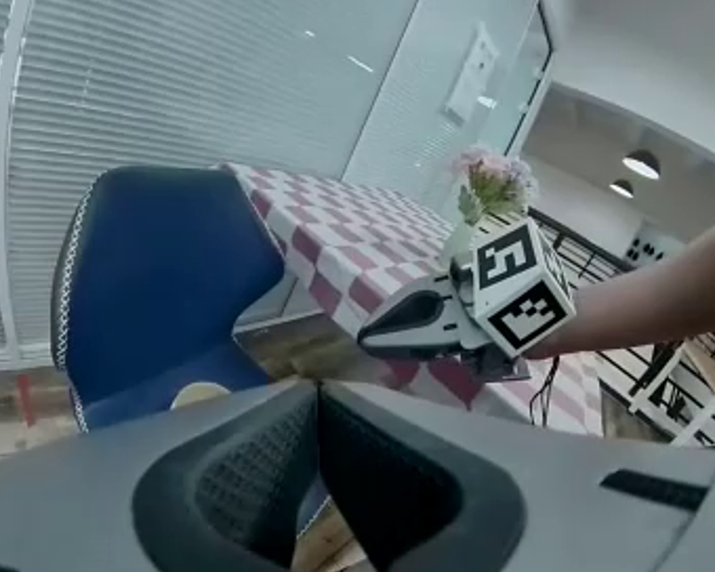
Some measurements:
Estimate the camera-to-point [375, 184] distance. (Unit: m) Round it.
1.4 m
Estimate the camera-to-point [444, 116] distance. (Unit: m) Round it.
1.5 m
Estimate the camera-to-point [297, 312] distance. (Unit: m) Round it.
1.6 m
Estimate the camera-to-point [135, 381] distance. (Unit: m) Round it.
0.5 m
